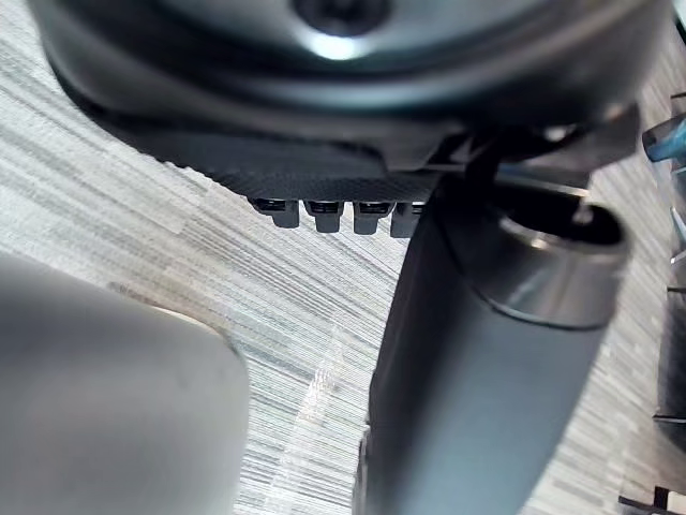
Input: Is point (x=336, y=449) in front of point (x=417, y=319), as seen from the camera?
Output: No.
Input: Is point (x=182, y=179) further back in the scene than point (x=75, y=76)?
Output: Yes.
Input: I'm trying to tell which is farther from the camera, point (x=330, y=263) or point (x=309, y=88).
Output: point (x=330, y=263)
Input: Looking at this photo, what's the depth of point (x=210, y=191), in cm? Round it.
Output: 57
